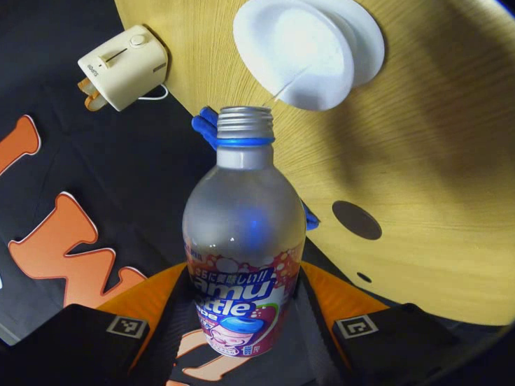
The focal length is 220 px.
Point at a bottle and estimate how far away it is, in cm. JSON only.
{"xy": [243, 213], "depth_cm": 8.4}
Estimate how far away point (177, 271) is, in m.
0.11
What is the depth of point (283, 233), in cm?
8.7
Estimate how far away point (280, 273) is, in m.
0.09
